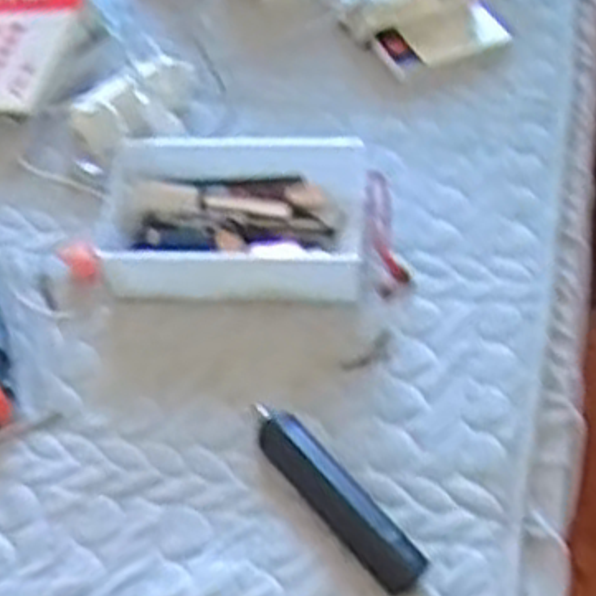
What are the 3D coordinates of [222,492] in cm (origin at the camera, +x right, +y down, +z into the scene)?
(-5.7, 14.4, 85.6)

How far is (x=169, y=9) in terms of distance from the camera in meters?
1.264

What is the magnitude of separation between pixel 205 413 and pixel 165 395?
38mm

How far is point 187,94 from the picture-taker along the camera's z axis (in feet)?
3.705

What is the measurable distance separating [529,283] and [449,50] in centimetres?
31.9

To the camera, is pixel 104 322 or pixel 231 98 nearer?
pixel 104 322

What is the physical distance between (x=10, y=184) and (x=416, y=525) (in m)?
0.513

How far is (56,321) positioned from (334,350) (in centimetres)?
23.6

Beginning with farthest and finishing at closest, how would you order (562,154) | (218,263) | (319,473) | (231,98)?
(231,98) → (562,154) → (218,263) → (319,473)

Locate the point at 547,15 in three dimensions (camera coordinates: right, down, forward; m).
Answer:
(0.266, -0.301, 1.219)

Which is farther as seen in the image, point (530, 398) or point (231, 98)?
point (231, 98)

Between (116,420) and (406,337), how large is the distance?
244 mm

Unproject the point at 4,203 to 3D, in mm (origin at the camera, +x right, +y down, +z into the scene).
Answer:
(-276, -88, 1056)

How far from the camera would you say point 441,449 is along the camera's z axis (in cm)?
86.5

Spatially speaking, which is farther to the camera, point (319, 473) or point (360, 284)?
point (360, 284)

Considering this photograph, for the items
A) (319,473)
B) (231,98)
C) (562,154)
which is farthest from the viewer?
(231,98)

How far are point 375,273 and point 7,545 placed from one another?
14.50 inches

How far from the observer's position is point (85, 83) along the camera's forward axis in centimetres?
116.0

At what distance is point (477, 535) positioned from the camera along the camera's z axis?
0.821m

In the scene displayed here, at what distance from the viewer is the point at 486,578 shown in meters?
0.802

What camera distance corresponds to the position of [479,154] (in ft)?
3.528

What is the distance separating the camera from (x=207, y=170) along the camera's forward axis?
1029mm

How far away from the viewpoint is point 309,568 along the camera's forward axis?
2.663 ft
